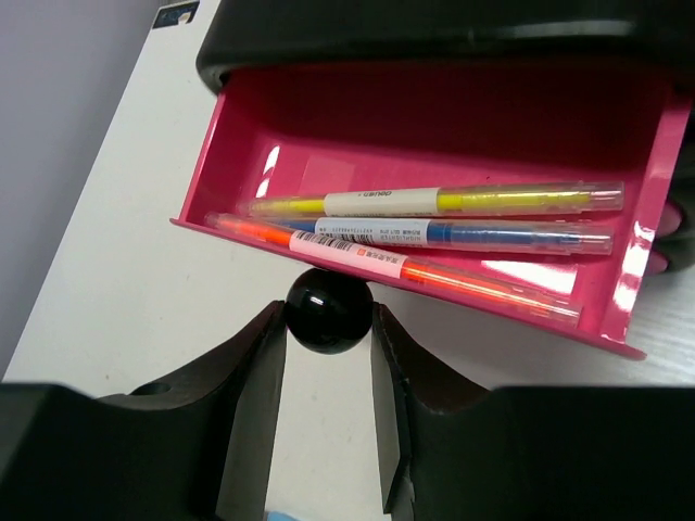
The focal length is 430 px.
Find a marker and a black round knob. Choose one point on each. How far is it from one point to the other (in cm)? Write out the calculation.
Marker: pixel (525, 299), depth ≈ 11.2 cm
Black round knob: pixel (329, 303), depth ≈ 13.4 cm
Difference in the image plane ≈ 5.2 cm
Depth difference = 13.4 − 11.2 = 2.2 cm
Total distance = √(difference in the image plane² + depth difference²) = √(5.2² + 2.2²) = 5.6 cm
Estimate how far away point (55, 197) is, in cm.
64.1
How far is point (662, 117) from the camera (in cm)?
9.5
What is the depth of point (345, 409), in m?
0.298
